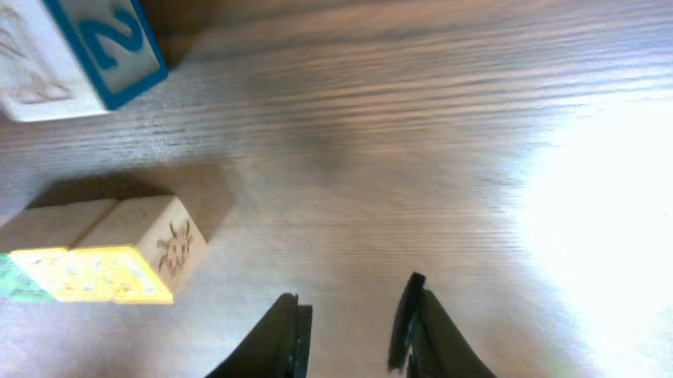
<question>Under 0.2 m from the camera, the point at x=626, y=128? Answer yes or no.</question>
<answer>Yes</answer>
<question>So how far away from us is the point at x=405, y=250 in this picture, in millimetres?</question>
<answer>I'd estimate 142 mm.</answer>
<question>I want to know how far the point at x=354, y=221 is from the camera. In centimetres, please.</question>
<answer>About 13.7 cm from the camera.</answer>
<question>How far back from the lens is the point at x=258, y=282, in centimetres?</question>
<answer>It's roughly 17.3 cm from the lens.</answer>
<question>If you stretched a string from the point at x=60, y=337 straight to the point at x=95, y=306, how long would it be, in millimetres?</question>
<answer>approx 74 mm</answer>
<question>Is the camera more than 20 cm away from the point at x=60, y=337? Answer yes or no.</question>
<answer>Yes</answer>
